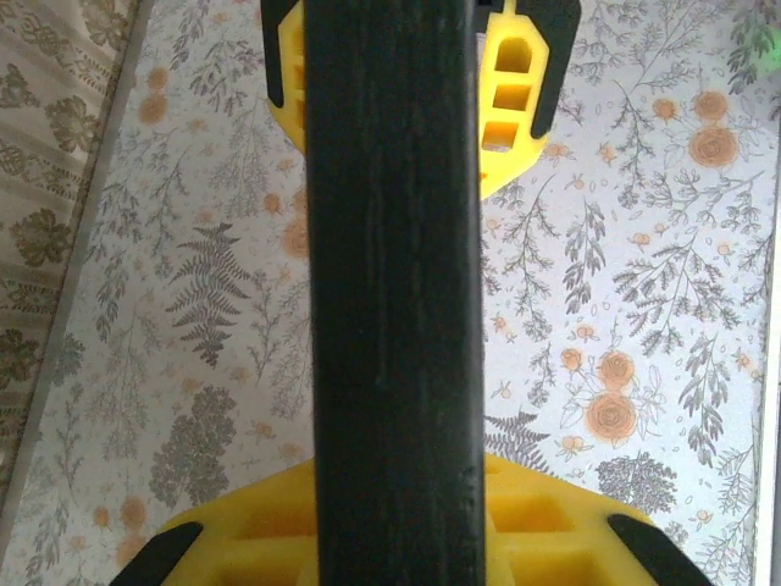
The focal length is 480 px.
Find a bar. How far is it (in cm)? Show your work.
Location: (392, 76)
Edges: (312, 294), (480, 291)
Size in the image = sqrt((480 - 312)**2 + (294 - 291)**2) = 168 px
True size ~ 1.7 cm
Depth = focal length * true size / size in the image = 480 * 1.7 / 168 = 4.9 cm
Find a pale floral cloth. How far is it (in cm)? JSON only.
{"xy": [625, 263], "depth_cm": 42.8}
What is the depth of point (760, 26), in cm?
43.8
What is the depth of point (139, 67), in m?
0.587
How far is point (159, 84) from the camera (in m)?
0.575
